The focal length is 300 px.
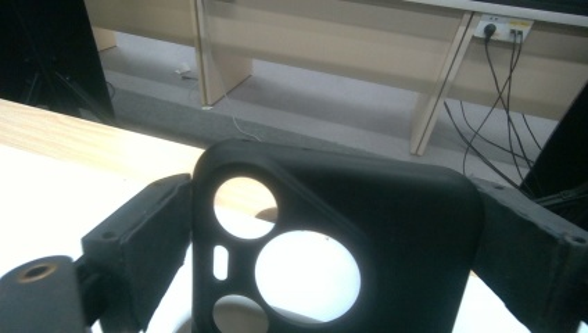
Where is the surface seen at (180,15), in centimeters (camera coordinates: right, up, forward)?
(-55.8, 75.5, 148.3)

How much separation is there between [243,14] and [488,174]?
4.639ft

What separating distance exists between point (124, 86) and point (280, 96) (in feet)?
3.222

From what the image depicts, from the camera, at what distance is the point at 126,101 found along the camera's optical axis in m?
1.738

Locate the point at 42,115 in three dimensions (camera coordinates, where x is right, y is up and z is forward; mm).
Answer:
(-339, 71, 403)

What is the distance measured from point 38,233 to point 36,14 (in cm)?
132.2

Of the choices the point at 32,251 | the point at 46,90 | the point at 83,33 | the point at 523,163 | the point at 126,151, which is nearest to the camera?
the point at 32,251

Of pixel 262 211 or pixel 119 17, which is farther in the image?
pixel 119 17

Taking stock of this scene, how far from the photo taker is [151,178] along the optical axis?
1.056 feet

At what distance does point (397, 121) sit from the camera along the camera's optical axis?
1.831 metres

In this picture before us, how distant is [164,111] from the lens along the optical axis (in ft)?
5.514

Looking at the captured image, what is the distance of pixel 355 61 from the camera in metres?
1.405

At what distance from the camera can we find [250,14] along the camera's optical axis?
139.4 centimetres

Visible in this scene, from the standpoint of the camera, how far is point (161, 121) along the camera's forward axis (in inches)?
63.22

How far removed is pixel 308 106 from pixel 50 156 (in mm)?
1635

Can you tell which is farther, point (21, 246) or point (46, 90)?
point (46, 90)

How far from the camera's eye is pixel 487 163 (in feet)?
5.076

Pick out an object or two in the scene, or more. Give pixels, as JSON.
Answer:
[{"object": "phone case", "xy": [388, 214]}]
